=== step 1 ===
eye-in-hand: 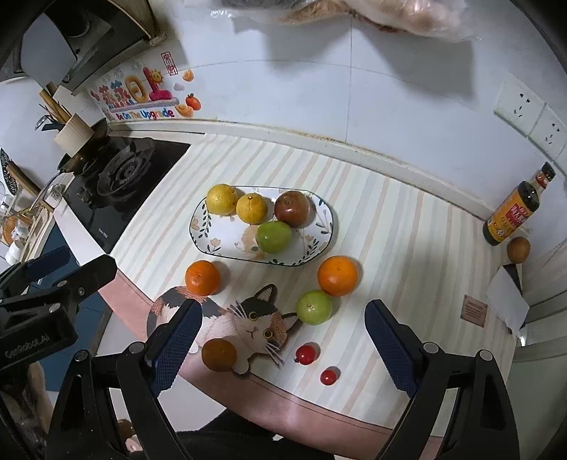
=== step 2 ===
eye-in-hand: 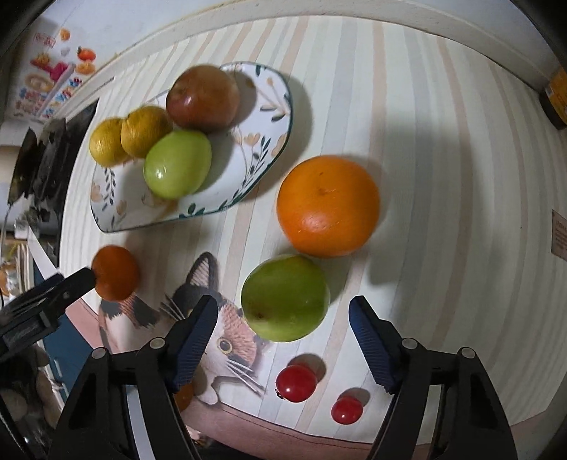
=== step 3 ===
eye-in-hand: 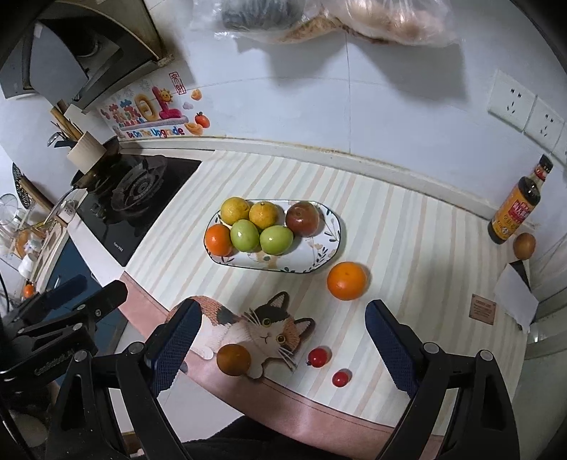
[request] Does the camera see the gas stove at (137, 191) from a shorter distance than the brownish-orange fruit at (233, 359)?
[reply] no
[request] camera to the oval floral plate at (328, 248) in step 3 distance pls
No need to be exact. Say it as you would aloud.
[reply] forty centimetres
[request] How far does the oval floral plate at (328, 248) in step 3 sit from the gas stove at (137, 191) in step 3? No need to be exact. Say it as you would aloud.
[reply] sixty-five centimetres
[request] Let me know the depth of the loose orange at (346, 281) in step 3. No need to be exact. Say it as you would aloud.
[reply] thirty-three centimetres
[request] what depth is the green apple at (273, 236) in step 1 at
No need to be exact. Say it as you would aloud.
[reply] thirty-six centimetres
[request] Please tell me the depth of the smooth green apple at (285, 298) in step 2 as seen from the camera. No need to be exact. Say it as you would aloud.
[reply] eleven centimetres
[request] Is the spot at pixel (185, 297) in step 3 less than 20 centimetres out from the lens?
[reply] no
